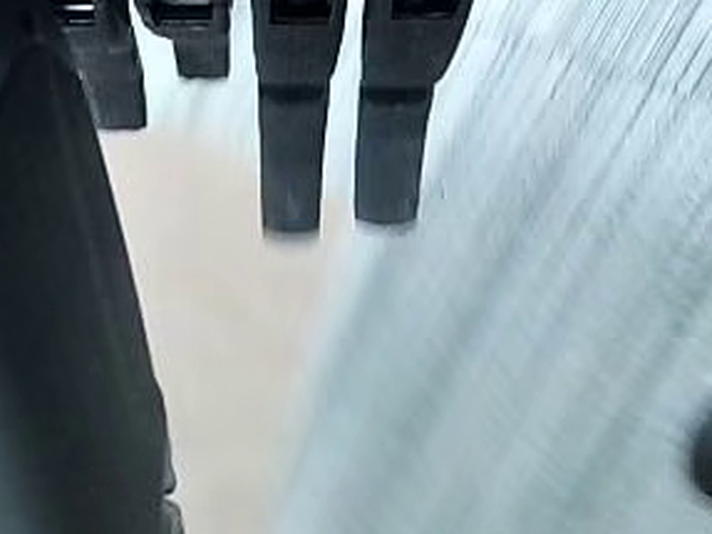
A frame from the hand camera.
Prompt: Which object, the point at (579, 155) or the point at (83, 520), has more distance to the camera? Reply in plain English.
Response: Between the point at (579, 155) and the point at (83, 520), the more distant from the lens is the point at (579, 155).

